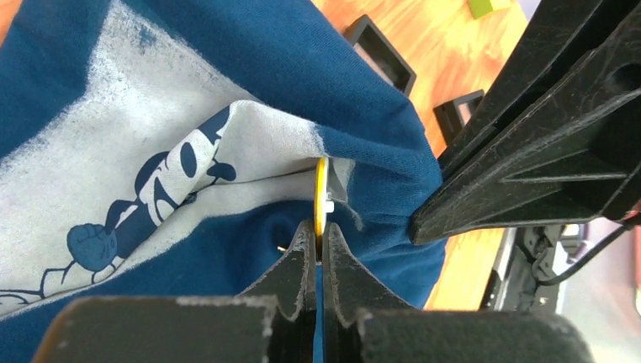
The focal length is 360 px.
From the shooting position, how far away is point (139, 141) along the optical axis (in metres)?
0.165

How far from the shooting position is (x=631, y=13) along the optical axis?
10.4 centimetres

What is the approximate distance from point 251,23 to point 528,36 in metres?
0.102

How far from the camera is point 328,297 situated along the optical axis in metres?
0.076

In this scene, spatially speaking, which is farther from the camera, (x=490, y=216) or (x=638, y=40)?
(x=490, y=216)

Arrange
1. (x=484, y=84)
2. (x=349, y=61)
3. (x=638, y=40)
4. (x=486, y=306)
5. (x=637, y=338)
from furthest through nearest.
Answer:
(x=637, y=338) → (x=484, y=84) → (x=486, y=306) → (x=349, y=61) → (x=638, y=40)

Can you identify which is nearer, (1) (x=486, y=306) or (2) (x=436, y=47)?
(1) (x=486, y=306)

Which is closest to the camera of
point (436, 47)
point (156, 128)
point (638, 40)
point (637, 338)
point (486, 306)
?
point (638, 40)

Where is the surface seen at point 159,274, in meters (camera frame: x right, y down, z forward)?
(-0.067, 0.038, 0.150)

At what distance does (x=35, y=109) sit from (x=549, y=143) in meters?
0.199

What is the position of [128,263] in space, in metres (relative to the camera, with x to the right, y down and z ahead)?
(-0.075, 0.032, 0.141)

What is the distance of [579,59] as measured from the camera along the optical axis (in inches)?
4.50

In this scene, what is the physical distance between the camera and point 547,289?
41.0 cm

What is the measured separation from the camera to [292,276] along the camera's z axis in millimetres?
89

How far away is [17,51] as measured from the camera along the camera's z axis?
6.09 inches

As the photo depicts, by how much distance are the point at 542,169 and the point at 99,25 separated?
18.2cm

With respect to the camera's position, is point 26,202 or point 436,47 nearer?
point 26,202

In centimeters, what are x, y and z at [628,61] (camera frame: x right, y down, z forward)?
(8.9, -3.5, 10.3)

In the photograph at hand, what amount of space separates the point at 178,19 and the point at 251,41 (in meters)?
0.034

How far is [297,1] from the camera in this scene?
0.147 meters

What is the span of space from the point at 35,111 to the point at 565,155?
8.46 inches

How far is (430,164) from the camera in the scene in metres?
0.126

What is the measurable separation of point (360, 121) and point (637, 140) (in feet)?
0.313
